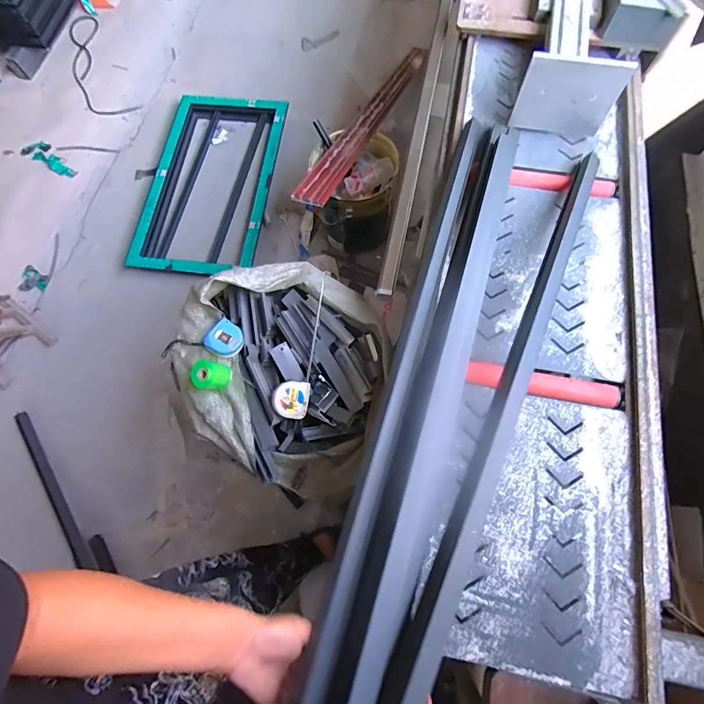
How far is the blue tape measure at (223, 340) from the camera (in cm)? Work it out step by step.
Edges: (210, 328), (240, 351)
Actual size ≈ 7.3 cm
Apparent size = √((240 − 210)² + (351 − 328)²) = 38 px
Focal length ≈ 410 px
Depth = focal length × actual size / apparent size = 410 × 7.3 / 38 = 78.8 cm
